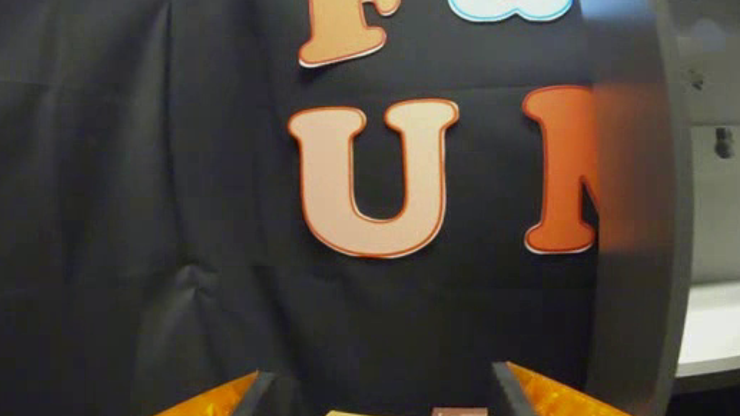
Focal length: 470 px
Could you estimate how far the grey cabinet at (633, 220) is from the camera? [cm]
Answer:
~42.3 cm.
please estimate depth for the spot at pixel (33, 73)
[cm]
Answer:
~56.3 cm.
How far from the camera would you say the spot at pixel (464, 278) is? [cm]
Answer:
~78.8 cm.
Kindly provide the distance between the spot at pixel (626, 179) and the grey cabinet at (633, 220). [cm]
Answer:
~5.8 cm.
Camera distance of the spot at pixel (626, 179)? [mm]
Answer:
~448 mm.
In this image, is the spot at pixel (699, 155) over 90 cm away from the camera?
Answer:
Nope.
